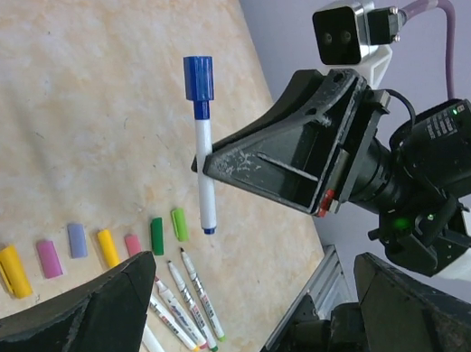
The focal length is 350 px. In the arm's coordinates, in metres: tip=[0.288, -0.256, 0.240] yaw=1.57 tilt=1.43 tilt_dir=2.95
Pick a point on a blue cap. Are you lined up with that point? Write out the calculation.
Blue cap: at (199, 87)
Where the gripper would land if it went straight down: (22, 318)
Gap right in the image ≈ -0.021 m (as if seen from straight overhead; perspective puts the point's pixel right of the landing spot)
Gap up in the image ≈ 0.097 m
Image right, in the arm's axes = (cos(yaw), sin(yaw)) = (cos(1.57), sin(1.57)) = (0.001, 1.000)
Image up, in the arm's axes = (-sin(yaw), cos(yaw)) = (-1.000, 0.001)
Move = gap right * image right + gap up * image up = -0.021 * (0.001, 1.000) + 0.097 * (-1.000, 0.001) = (-0.097, -0.021) m
Goal = tip + move = (0.288, -0.256) + (-0.097, -0.021) = (0.191, -0.277) m
Distance to move = sqrt((-0.097)^2 + (-0.021)^2) = 0.099 m
Lined up (within 0.02 m)? 0.099 >= 0.02, so no
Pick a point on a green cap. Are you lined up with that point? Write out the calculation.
Green cap: at (179, 222)
Where the gripper would land if it went straight down: (22, 318)
Gap right in the image ≈ 0.141 m
Gap up in the image ≈ 0.136 m
Image right, in the arm's axes = (cos(yaw), sin(yaw)) = (cos(1.57), sin(1.57)) = (0.001, 1.000)
Image up, in the arm's axes = (-sin(yaw), cos(yaw)) = (-1.000, 0.001)
Move = gap right * image right + gap up * image up = 0.141 * (0.001, 1.000) + 0.136 * (-1.000, 0.001) = (-0.136, 0.141) m
Goal = tip + move = (0.288, -0.256) + (-0.136, 0.141) = (0.152, -0.115) m
Distance to move = sqrt((-0.136)^2 + 0.141^2) = 0.196 m
Lined up (within 0.02 m)? 0.196 >= 0.02, so no
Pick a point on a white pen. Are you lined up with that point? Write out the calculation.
White pen: at (197, 283)
Where the gripper would land if it went straight down: (22, 318)
Gap right in the image ≈ 0.185 m
Gap up in the image ≈ 0.070 m
Image right, in the arm's axes = (cos(yaw), sin(yaw)) = (cos(1.57), sin(1.57)) = (0.001, 1.000)
Image up, in the arm's axes = (-sin(yaw), cos(yaw)) = (-1.000, 0.001)
Move = gap right * image right + gap up * image up = 0.185 * (0.001, 1.000) + 0.070 * (-1.000, 0.001) = (-0.070, 0.185) m
Goal = tip + move = (0.288, -0.256) + (-0.070, 0.185) = (0.218, -0.071) m
Distance to move = sqrt((-0.070)^2 + 0.185^2) = 0.198 m
Lined up (within 0.02 m)? 0.198 >= 0.02, so no
